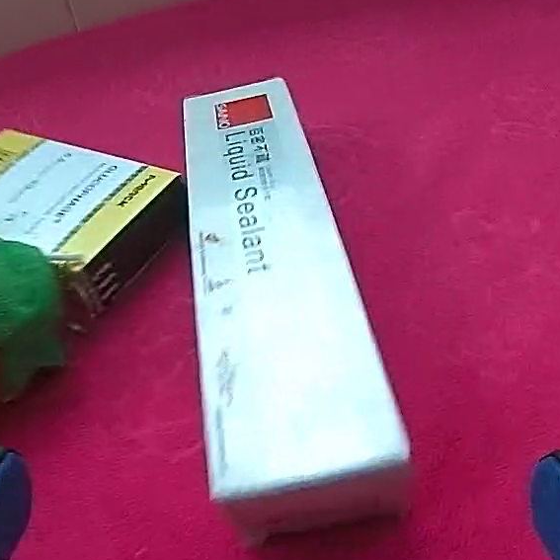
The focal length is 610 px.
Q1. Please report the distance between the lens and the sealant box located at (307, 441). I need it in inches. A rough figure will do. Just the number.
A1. 5

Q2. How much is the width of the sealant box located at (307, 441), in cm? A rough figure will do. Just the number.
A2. 4

